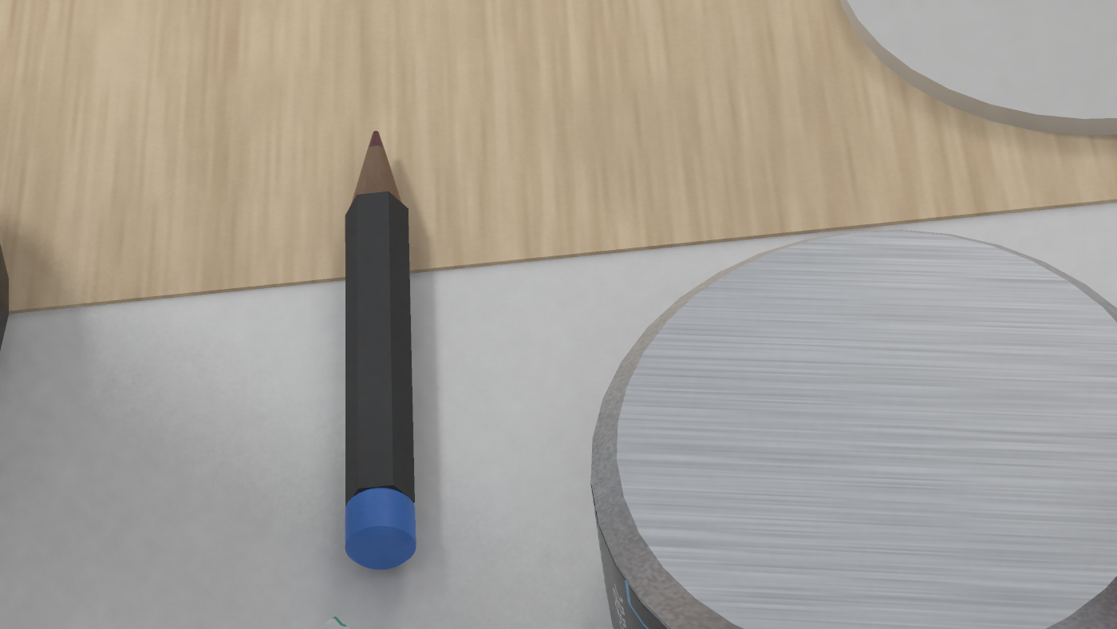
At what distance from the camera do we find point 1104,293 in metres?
0.43

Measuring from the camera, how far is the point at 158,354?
1.447 ft

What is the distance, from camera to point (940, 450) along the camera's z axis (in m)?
0.37

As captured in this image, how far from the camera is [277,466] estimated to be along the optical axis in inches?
16.65

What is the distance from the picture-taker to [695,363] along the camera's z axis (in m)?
0.38

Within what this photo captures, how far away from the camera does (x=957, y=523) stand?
0.36 m

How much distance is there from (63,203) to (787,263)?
0.14m

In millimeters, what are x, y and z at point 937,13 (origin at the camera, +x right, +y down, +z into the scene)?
(67, -53, 470)

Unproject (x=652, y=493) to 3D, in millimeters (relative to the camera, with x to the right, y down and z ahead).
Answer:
(13, 25, 368)

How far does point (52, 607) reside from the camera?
16.10 inches

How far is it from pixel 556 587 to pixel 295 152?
107 mm

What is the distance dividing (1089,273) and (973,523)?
0.09 m

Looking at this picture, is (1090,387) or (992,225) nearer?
(1090,387)

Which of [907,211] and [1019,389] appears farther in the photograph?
[907,211]

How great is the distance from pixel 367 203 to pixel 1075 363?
128 mm

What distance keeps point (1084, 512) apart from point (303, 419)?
133 millimetres

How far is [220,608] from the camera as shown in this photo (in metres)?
0.41

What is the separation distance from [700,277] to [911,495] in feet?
0.28

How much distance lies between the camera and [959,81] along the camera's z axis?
1.503 ft

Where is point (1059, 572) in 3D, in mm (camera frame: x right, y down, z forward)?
(67, 34, 353)
